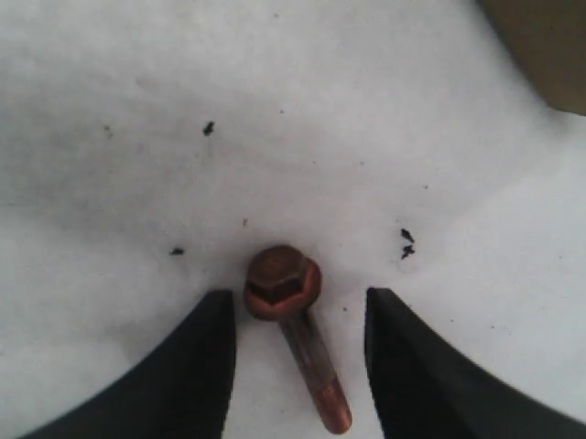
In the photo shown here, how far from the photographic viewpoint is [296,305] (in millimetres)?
110

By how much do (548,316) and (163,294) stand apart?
150 mm

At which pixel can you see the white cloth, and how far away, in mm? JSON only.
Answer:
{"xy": [275, 110], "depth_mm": 103}

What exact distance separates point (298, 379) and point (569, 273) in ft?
0.368

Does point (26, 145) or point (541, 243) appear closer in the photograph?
point (26, 145)

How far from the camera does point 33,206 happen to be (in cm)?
9.1

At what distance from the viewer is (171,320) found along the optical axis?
113 mm

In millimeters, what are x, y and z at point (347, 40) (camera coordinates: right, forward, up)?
(12, 104, 37)

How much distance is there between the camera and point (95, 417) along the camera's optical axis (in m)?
0.065

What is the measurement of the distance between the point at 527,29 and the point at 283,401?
0.122 meters

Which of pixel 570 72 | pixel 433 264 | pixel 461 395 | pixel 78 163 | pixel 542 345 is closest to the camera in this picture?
pixel 461 395

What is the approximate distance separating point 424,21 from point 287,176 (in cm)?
5.0

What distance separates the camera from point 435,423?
0.221ft

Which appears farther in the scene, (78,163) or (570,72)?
(570,72)

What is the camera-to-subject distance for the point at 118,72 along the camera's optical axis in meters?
0.088

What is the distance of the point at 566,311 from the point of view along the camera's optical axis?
182 millimetres

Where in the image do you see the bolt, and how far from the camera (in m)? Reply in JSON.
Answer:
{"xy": [307, 356], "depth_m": 0.131}

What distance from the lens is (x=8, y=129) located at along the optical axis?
8.4cm

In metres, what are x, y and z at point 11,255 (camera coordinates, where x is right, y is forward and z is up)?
(-0.057, 0.093, -0.011)
